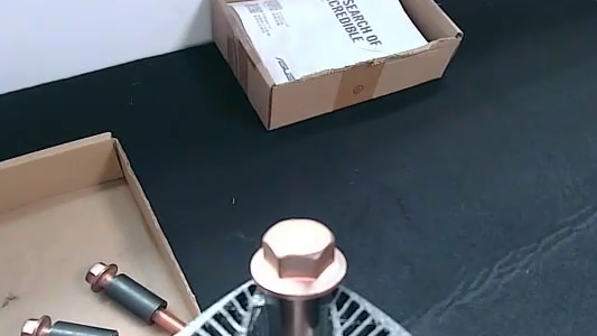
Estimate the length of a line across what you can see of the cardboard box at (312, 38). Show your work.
Real span ≈ 20.1 cm
Opposite edges: (229, 64), (434, 2)
Span in pixels = √((434 − 229)² + (64 − 2)²) = 214 px
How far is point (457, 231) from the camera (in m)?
0.406
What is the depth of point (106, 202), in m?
0.356
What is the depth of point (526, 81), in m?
0.518
